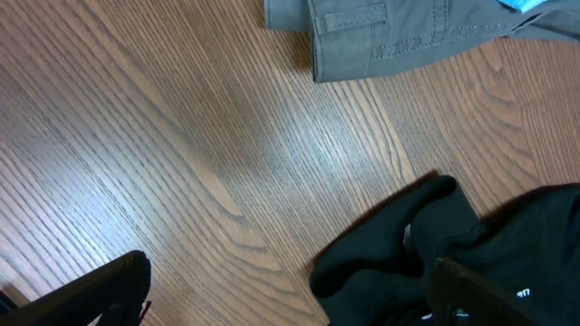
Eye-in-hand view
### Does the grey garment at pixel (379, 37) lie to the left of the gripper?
No.

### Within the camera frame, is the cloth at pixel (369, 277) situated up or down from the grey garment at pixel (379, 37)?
Down.

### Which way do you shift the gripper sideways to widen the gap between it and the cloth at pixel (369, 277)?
Left.

